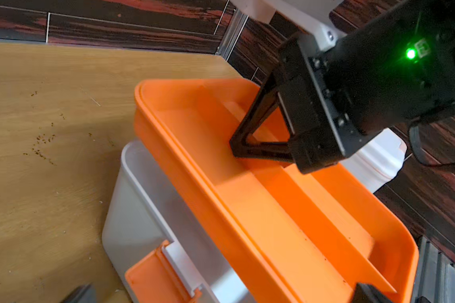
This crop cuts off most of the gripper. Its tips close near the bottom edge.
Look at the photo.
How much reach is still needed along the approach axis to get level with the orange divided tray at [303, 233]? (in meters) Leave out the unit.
0.099
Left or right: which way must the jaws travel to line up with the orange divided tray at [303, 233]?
right
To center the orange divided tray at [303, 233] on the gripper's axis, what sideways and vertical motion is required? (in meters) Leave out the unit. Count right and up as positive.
[0.067, -0.065]
